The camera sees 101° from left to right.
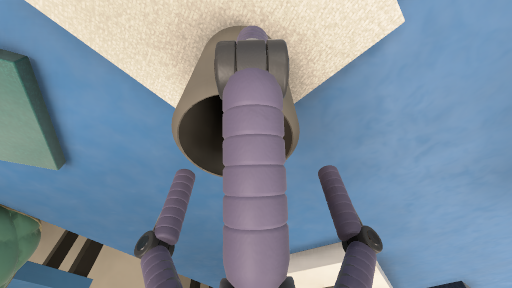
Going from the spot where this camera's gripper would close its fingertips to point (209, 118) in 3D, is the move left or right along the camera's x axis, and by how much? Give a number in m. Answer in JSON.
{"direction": "left", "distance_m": 0.044}

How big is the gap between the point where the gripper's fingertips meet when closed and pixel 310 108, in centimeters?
17.7

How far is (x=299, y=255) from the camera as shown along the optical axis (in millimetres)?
591

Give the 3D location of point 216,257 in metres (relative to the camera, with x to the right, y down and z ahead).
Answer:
(-0.115, 0.332, 0.622)

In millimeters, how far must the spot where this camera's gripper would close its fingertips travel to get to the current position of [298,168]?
249

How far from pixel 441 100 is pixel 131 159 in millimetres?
461

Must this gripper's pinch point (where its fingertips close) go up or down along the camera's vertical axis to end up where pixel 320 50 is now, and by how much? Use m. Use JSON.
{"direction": "up", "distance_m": 0.089}

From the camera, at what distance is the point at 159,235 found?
4.42 inches

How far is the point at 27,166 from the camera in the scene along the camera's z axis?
1.170ft

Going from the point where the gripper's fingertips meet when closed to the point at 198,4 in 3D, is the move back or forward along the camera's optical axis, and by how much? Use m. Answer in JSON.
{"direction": "forward", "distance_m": 0.049}

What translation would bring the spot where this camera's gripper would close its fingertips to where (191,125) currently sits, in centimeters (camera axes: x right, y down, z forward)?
(-5.1, -1.3, 3.8)

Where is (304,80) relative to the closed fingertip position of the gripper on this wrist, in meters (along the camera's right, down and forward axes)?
(0.052, -0.066, 0.095)

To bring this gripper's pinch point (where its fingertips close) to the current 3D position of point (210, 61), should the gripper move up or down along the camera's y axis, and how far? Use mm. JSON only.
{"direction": "up", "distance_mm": 52}

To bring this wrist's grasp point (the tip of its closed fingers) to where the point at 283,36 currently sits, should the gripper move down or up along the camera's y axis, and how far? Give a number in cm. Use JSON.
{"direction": "up", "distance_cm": 9.8}

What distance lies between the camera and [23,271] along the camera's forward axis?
755mm

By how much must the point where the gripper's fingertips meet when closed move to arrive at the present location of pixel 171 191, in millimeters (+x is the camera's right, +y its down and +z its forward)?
(-53, 32, 0)

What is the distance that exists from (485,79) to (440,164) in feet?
0.515

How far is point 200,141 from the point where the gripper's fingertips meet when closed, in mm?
62

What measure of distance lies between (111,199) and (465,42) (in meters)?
0.592

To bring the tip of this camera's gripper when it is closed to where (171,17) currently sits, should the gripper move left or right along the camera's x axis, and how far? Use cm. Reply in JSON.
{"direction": "left", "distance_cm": 7.4}
